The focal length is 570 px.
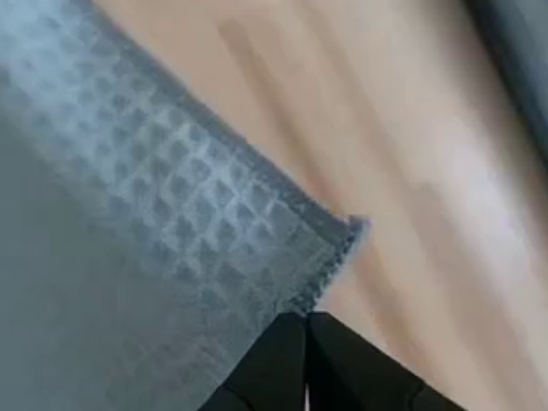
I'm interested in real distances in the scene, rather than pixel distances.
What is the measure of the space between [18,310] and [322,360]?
0.525 feet

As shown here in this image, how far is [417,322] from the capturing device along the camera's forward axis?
0.29 metres

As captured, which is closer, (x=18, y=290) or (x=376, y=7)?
(x=18, y=290)

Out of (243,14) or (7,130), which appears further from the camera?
(243,14)

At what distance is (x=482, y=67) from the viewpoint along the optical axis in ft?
1.13

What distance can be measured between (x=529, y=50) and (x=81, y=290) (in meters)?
0.30

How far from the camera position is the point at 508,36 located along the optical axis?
0.35 meters

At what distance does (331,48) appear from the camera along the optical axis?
0.30 metres

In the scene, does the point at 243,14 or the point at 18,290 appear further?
the point at 243,14

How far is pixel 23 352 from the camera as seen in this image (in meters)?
0.21

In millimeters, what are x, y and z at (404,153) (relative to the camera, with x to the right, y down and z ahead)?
(69, -27, 309)

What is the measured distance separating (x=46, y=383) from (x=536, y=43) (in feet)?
1.10

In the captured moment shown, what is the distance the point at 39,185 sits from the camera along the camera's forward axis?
0.22m

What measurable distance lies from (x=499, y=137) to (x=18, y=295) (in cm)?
26.9

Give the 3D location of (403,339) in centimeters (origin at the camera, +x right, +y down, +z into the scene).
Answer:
(6.4, 6.7, 28.7)

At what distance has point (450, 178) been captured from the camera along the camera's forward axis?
1.043ft

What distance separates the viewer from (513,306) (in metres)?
0.32

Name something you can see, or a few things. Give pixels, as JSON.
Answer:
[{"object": "towel", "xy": [302, 299]}]
